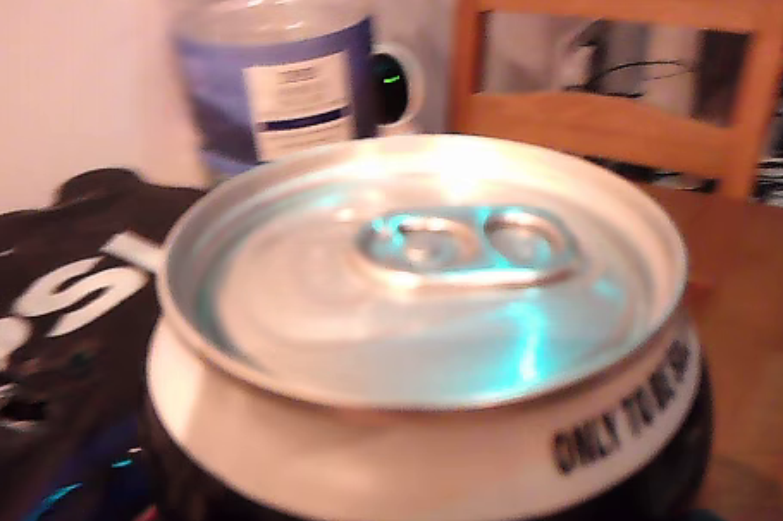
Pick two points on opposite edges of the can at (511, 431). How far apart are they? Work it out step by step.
True size ~ 5.6 cm
Endpoints: (148, 431), (709, 431)
Apparent size = 709 - 148 = 561 px
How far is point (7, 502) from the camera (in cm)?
28.4
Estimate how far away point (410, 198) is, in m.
0.09
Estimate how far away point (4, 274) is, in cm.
42.1
